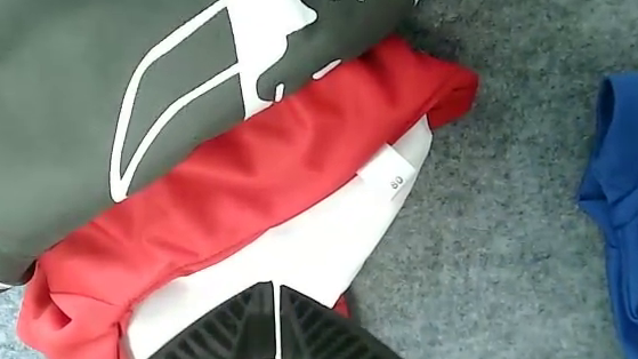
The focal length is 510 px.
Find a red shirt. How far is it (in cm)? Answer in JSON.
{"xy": [261, 174], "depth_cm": 18.1}
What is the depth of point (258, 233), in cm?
18.9
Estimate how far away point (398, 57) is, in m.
0.182
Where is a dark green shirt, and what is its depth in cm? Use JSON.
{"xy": [79, 71], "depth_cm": 16.8}
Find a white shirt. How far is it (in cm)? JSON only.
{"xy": [306, 244], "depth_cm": 19.2}
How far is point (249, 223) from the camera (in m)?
0.186
